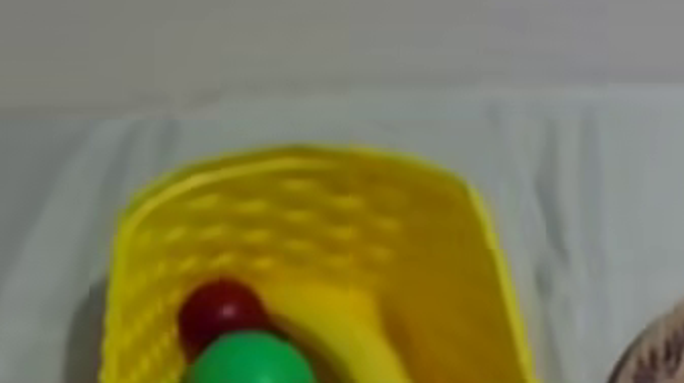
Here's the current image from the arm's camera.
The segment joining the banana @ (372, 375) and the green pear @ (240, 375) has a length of 7.3 cm.
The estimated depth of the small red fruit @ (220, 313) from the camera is 42.7 cm.
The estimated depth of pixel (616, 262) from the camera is 50.3 cm.
